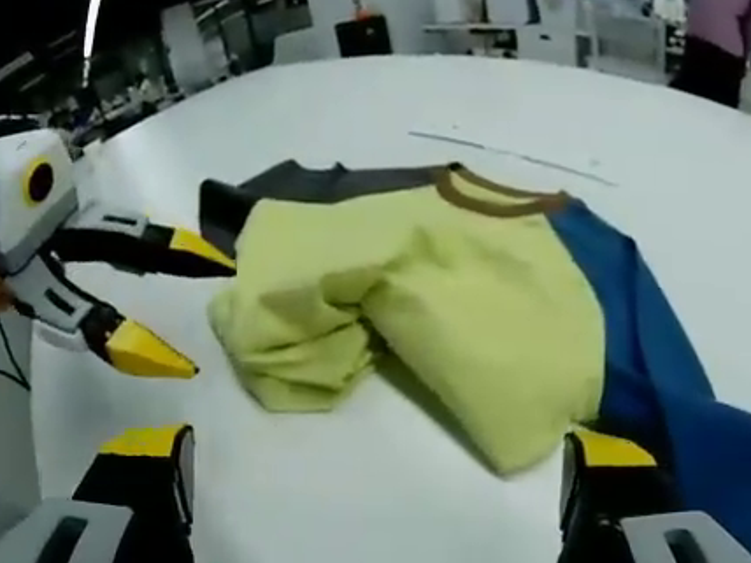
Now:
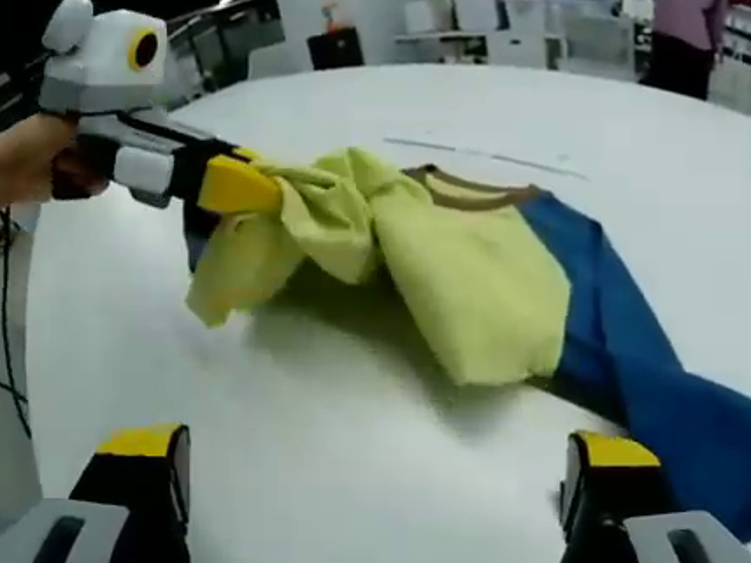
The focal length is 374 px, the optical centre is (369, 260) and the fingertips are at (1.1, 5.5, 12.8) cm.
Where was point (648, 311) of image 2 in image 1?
[683, 337]
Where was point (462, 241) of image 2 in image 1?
[488, 252]
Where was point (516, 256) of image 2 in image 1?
[545, 271]
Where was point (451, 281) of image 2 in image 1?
[476, 297]
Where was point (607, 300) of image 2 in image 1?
[644, 324]
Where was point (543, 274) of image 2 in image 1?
[572, 291]
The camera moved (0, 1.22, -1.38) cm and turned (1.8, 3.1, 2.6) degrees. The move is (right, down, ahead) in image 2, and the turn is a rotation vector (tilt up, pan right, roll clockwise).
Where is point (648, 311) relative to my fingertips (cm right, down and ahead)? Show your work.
In image 1: (683, 337)
Lens distortion: too large to triangulate
Depth by eye ≈ 19.3 cm
Right of the camera ≈ 18.3 cm
Down from the camera ≈ 3.3 cm
Offset = (right, down, depth) − fingertips = (18.3, 3.3, 19.3) − (1.1, 5.5, 12.8) = (17.2, -2.2, 6.5) cm
Between the fingers? no
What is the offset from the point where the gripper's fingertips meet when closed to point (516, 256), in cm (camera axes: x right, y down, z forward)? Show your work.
In image 1: (545, 271)
Lens distortion: small
With the camera's turn undone = (545, 271) rotated by (-1.8, -3.1, -2.6) degrees = (522, 275)
Shift in y = 275 − 256 = 19 px
Pixels from centre = 275 − 260 = 15 px
Depth = (focal length × move down − pixels from centre × move ahead) / shift = (374 × 1.22 − 15 × (-1.38)) / 19 = (456.28 − (-20.7)) / 19 = 476.98 / 19 = 25.1 cm
Right of the camera ≈ 10.5 cm
Down from the camera ≈ -0.3 cm
Offset = (right, down, depth) − fingertips = (10.5, -0.3, 25.1) − (1.1, 5.5, 12.8) = (9.4, -5.8, 12.3) cm
Between the fingers? no
